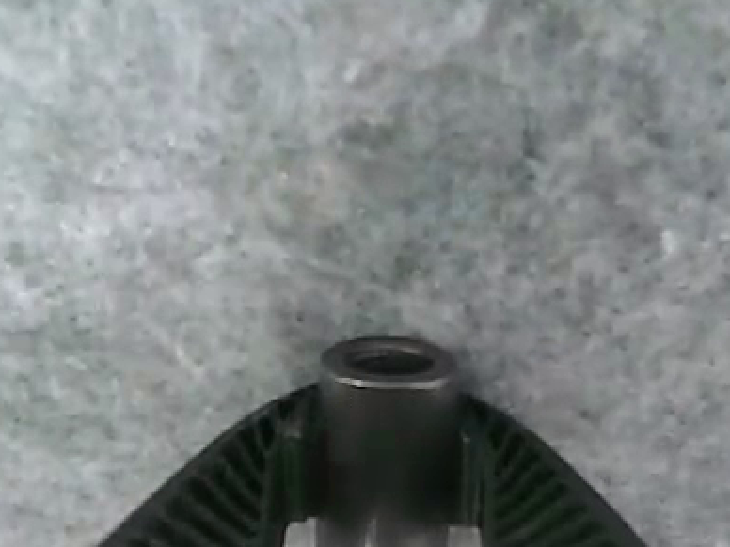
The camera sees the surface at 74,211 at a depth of 119 millimetres.
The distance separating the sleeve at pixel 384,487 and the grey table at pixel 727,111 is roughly 65 millimetres.
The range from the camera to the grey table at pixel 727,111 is 105 millimetres.
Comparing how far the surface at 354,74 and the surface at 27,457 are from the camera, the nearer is the surface at 354,74.
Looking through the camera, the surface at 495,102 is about 108 millimetres away.
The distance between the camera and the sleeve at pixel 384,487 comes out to 108 millimetres.
